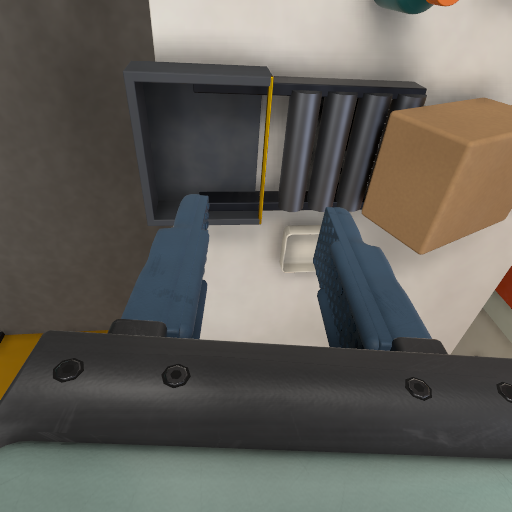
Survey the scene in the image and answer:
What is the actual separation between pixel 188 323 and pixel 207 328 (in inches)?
29.96

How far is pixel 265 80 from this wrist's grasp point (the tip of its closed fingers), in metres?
0.347

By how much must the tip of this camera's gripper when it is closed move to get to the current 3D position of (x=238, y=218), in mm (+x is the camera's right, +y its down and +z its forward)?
(-31, -48, 407)

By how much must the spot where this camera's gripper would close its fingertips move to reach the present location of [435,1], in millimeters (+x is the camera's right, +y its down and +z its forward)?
(172, -237, 189)

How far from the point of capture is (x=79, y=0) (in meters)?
1.041

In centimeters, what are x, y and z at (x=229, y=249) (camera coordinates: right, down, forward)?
(-5.1, -1.3, 68.2)

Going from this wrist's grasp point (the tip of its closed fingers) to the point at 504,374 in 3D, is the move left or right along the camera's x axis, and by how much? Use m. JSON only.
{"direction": "right", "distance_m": 0.045}

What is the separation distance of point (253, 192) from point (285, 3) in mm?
264

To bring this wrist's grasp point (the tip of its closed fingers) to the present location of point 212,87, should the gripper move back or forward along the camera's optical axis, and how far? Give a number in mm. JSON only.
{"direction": "forward", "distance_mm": 300}

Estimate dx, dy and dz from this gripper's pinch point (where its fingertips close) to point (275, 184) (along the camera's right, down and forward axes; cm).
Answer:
(3.0, -11.1, 45.0)

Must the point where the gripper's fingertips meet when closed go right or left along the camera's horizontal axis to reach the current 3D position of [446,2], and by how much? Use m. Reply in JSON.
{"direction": "right", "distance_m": 0.181}

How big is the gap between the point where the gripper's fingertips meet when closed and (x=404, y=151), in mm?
376

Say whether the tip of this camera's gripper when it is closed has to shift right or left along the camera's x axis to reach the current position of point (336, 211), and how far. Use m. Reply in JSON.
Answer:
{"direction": "right", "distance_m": 0.029}

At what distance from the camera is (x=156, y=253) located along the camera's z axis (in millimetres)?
105

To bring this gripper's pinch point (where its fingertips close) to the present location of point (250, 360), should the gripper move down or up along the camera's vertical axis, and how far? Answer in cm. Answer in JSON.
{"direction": "down", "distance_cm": 3.1}

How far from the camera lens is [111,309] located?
186.8 centimetres

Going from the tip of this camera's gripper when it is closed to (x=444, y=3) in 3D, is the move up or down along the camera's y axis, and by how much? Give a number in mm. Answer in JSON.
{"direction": "up", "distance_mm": 233}

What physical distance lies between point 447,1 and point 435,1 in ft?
0.035

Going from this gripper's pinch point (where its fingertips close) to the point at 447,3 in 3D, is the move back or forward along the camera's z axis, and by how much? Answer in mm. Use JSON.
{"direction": "forward", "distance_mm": 187}

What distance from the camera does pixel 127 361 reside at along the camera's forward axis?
6.1cm
